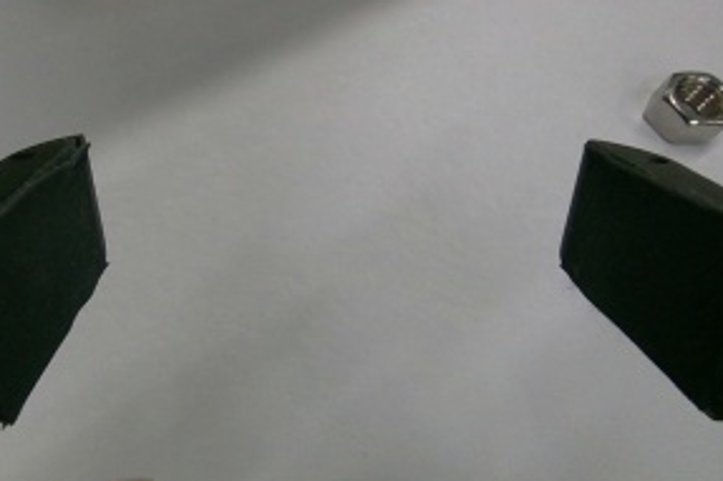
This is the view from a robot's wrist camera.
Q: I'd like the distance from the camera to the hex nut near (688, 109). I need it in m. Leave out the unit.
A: 0.172
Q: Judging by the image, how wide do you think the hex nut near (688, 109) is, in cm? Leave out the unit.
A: 2.4
